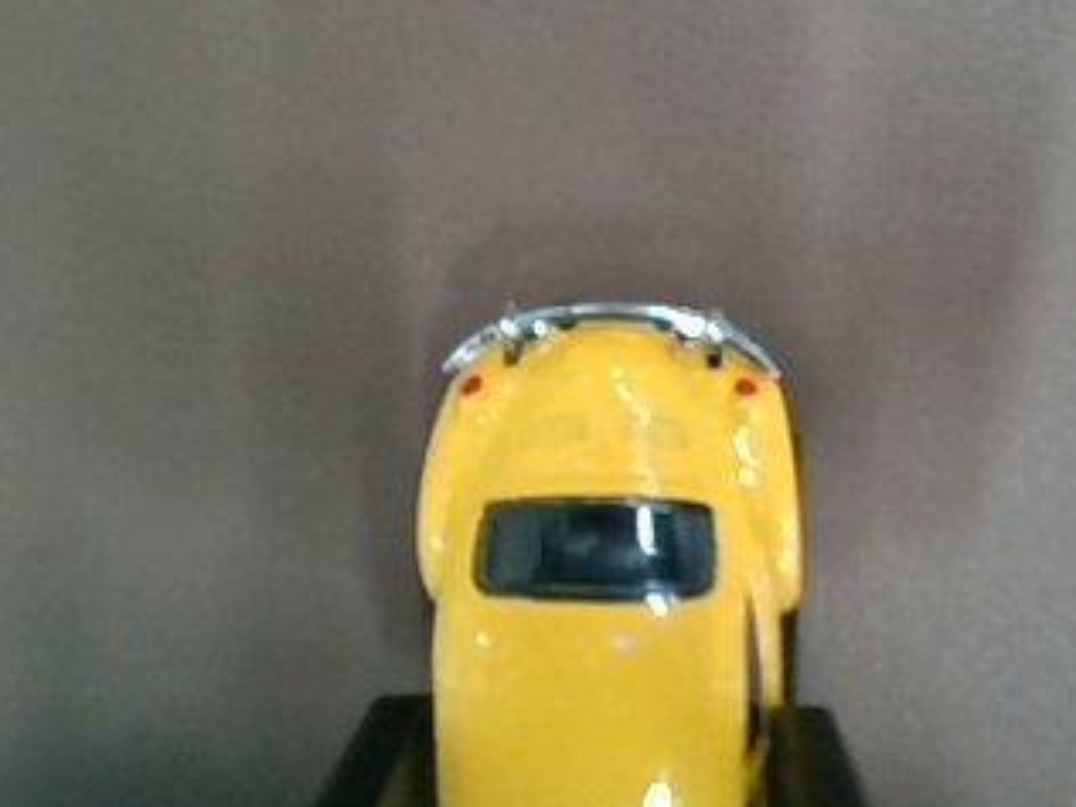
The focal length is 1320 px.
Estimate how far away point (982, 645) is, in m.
0.174
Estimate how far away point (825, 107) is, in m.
0.162
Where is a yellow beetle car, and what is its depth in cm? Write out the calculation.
Pixel: (611, 454)
Opposite edges: (437, 706), (774, 706)
Size in pixels = 774 − 437 = 337 px
Physical size ≈ 3.7 cm
Depth = focal length × physical size / size in pixels = 1320 × 3.7 / 337 = 14.5 cm
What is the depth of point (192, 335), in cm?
17.1
